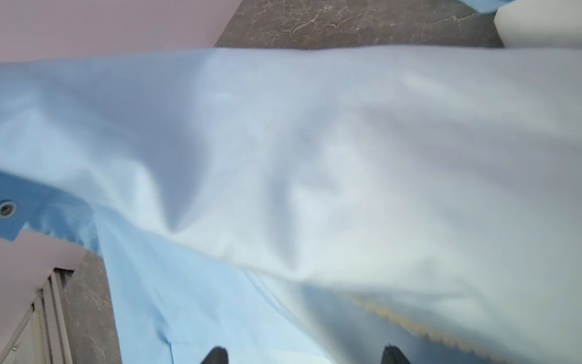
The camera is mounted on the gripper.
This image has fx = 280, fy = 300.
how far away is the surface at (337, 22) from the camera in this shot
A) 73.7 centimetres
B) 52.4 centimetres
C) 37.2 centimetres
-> C) 37.2 centimetres
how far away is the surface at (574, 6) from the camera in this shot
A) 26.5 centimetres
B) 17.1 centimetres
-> B) 17.1 centimetres
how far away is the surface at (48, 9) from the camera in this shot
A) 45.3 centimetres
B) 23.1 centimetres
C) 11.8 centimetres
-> A) 45.3 centimetres
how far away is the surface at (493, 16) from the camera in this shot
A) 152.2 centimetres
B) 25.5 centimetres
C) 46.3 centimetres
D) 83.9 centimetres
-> B) 25.5 centimetres
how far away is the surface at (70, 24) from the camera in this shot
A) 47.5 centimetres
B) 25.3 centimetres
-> A) 47.5 centimetres
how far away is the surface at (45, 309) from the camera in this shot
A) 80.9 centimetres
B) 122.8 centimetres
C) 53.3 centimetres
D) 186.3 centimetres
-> C) 53.3 centimetres
